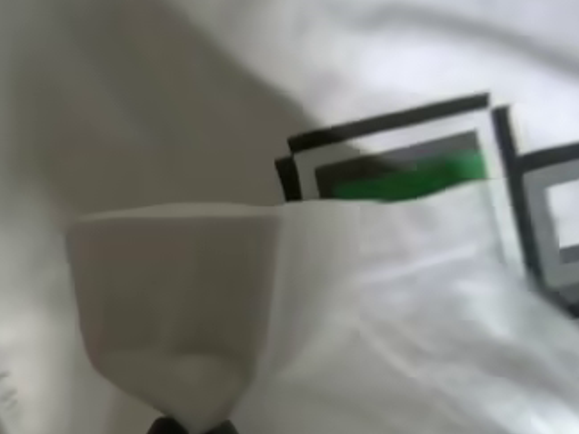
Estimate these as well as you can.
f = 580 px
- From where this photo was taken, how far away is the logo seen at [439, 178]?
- 8.2 inches
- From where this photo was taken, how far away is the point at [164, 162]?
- 7.1 inches
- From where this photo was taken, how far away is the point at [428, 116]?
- 8.1 inches
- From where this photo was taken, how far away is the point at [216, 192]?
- 7.3 inches
